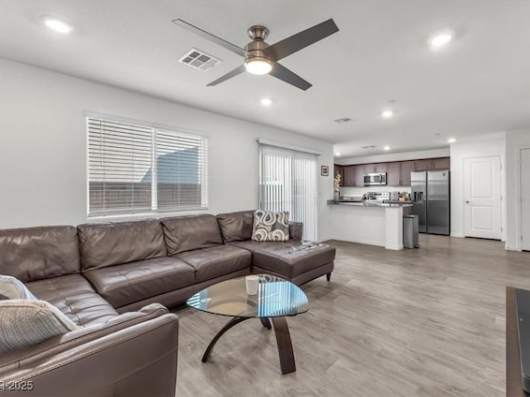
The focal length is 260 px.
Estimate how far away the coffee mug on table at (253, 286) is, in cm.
205.1
